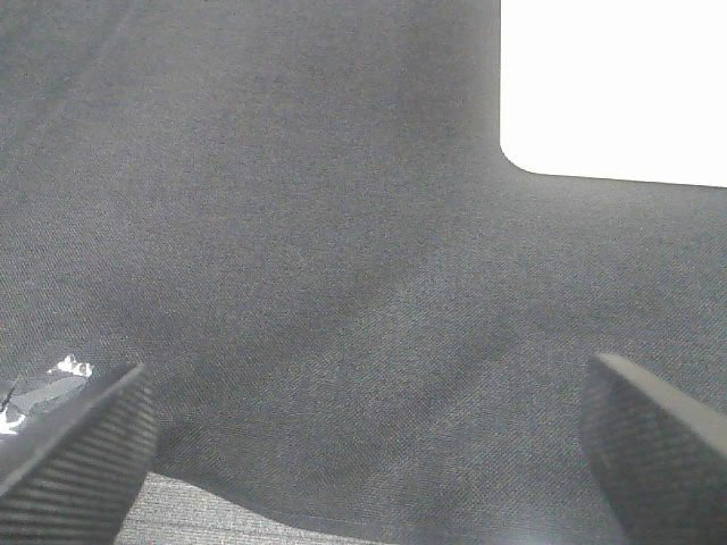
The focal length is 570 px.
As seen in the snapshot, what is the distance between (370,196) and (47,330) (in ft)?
0.778

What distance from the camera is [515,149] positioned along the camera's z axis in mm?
445

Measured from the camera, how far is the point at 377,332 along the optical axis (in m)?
0.365

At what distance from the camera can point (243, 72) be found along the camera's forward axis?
51.6 centimetres

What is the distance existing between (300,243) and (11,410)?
203mm

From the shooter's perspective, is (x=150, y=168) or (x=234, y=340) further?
(x=150, y=168)

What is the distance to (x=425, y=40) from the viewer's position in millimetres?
535

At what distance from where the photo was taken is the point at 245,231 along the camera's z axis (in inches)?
16.33

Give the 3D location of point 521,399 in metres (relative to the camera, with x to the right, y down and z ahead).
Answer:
(0.093, 0.086, 0.337)

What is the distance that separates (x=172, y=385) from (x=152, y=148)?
0.689ft

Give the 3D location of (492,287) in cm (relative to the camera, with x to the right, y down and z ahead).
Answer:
(8.6, 2.3, 38.0)

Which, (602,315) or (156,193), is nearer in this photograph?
(602,315)

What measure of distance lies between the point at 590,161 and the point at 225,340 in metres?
0.297

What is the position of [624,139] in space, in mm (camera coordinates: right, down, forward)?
(201, -88, 442)

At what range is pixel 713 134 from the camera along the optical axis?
1.447 feet

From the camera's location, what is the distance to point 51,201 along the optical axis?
0.435 meters

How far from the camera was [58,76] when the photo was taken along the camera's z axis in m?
0.519

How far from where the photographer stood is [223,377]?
0.351m
